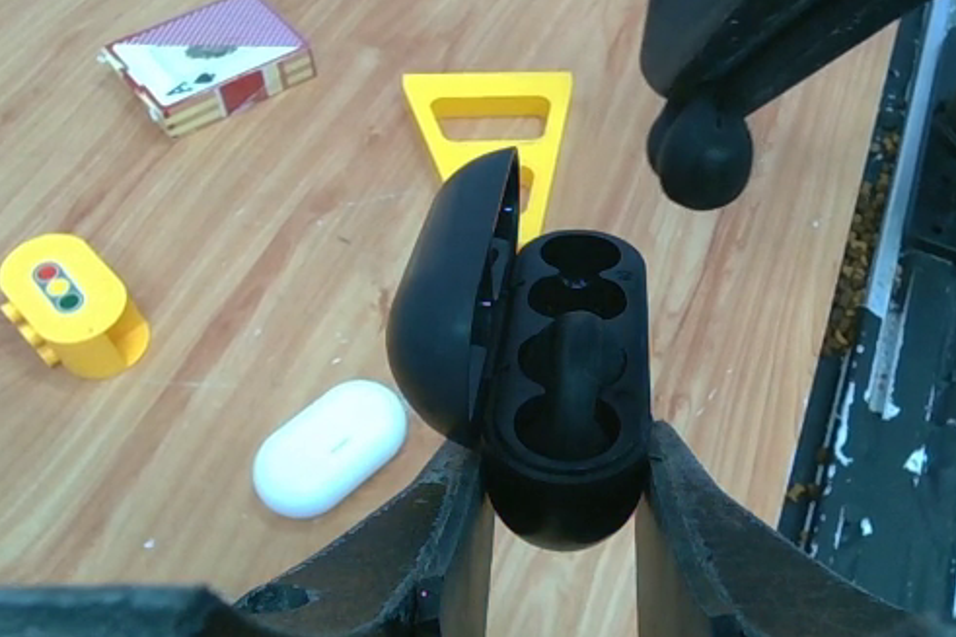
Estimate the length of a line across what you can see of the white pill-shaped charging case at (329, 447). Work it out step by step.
Actual size ≈ 3.8 cm
Edges: (301, 412), (358, 483)
Size in the image = √((358 - 301)² + (483 - 412)²) = 91 px
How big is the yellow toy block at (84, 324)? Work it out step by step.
Actual size ≈ 6.9 cm
Edges: (18, 246), (123, 369)
Size in the image = √((123 - 18)² + (369 - 246)²) = 162 px
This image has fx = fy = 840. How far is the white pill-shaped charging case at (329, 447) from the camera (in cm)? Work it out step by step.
Distance from the camera = focal length × actual size / size in the image = 840 × 3.8 / 91 = 35.1 cm
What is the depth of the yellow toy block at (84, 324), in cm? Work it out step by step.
Distance from the camera = focal length × actual size / size in the image = 840 × 6.9 / 162 = 35.8 cm
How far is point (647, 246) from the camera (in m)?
0.439
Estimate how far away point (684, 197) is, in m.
0.142
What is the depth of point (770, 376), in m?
0.403
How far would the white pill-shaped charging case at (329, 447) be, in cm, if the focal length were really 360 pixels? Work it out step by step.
Distance from the camera = focal length × actual size / size in the image = 360 × 3.8 / 91 = 15.0 cm
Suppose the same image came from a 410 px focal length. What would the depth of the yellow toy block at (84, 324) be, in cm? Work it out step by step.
Distance from the camera = focal length × actual size / size in the image = 410 × 6.9 / 162 = 17.5 cm
